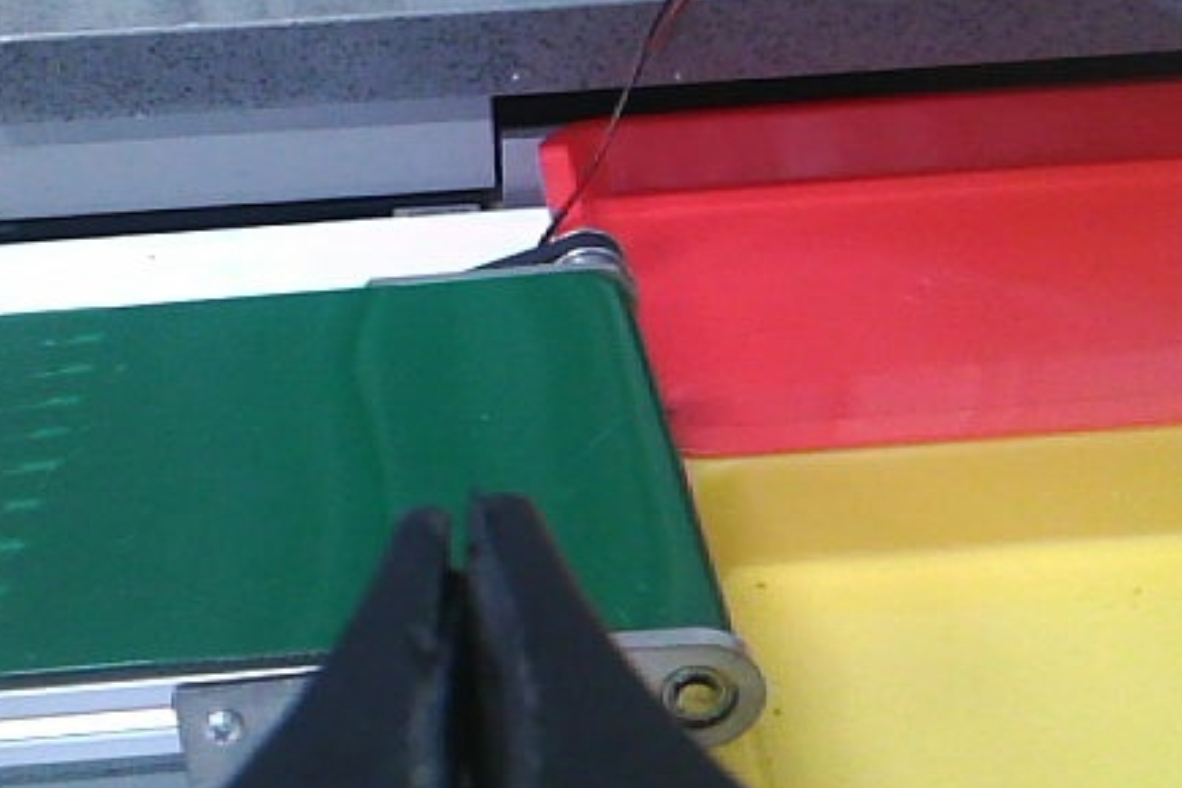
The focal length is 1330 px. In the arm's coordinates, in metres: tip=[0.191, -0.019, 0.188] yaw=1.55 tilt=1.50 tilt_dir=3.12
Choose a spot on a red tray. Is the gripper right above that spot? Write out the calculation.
Red tray: pixel (868, 273)
Where the gripper would land: below the image
Offset right in the image ≈ 0.150 m
Offset up in the image ≈ 0.380 m
Image right, in the arm's axes = (cos(yaw), sin(yaw)) = (cos(1.55), sin(1.55)) = (0.021, 1.000)
Image up, in the arm's axes = (-sin(yaw), cos(yaw)) = (-1.000, 0.021)
Move = offset right × image right + offset up × image up = 0.150 × (0.021, 1.000) + 0.380 × (-1.000, 0.021) = (-0.377, 0.158) m
Target = tip + move = (0.191, -0.019) + (-0.377, 0.158) = (-0.186, 0.139) m
Distance to move = √((-0.377)² + 0.158²) = 0.409 m
Lined up (within 0.02 m)? 0.409 ≥ 0.02, so no
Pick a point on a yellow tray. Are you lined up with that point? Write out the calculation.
Yellow tray: pixel (1042, 653)
Where the gripper would land: below the image
Offset right in the image ≈ 0.136 m
Offset up in the image ≈ 0.176 m
Image right, in the arm's axes = (cos(yaw), sin(yaw)) = (cos(1.55), sin(1.55)) = (0.021, 1.000)
Image up, in the arm's axes = (-sin(yaw), cos(yaw)) = (-1.000, 0.021)
Move = offset right × image right + offset up × image up = 0.136 × (0.021, 1.000) + 0.176 × (-1.000, 0.021) = (-0.173, 0.140) m
Target = tip + move = (0.191, -0.019) + (-0.173, 0.140) = (0.018, 0.121) m
Distance to move = √((-0.173)² + 0.140²) = 0.223 m
Lined up (within 0.02 m)? 0.223 ≥ 0.02, so no
